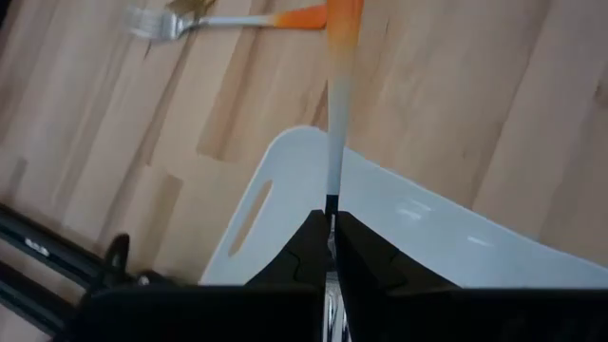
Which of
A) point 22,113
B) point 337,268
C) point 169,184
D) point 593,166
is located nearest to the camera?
point 337,268

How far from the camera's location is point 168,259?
27.6cm

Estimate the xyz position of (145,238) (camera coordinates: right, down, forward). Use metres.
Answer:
(-0.148, 0.060, 0.282)

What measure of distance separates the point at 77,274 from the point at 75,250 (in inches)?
1.01

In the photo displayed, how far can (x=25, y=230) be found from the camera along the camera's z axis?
0.961 ft

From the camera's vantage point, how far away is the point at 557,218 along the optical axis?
216mm

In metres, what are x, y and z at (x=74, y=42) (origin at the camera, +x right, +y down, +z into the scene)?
(-0.241, -0.137, 0.316)

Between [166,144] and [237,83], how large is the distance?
0.088 metres

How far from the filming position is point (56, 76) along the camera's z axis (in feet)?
1.043

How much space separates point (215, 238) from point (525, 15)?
30.5cm

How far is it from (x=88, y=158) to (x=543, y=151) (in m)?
0.396

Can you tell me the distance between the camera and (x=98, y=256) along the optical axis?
11.38 inches

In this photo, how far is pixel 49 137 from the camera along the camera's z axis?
1.029ft

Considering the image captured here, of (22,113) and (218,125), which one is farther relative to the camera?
(22,113)

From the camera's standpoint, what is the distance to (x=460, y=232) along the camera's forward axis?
227mm

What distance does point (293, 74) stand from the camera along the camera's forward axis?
0.867ft

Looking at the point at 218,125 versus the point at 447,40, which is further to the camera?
the point at 218,125

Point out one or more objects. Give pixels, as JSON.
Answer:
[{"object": "orange-handled utensil", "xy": [337, 95]}]
